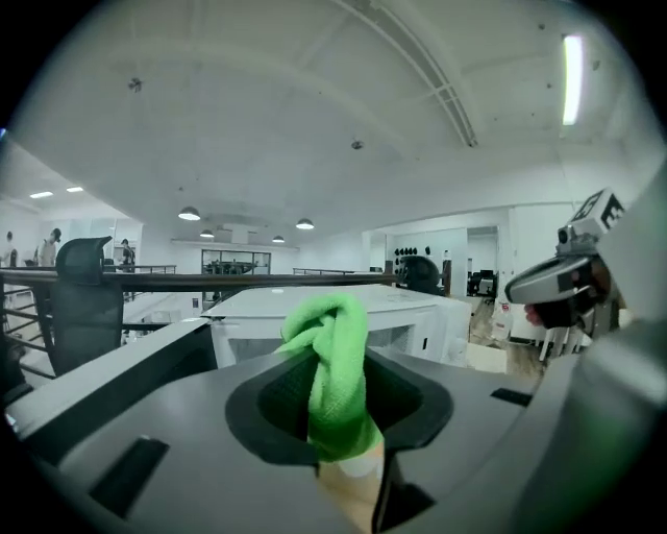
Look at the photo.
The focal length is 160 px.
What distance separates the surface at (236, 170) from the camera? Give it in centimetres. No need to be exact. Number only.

321

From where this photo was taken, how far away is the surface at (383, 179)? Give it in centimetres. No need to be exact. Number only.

354

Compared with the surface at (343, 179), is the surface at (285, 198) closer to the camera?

no

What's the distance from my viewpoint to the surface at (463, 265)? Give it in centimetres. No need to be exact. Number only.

377

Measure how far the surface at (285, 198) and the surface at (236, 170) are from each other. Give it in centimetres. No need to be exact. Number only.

185

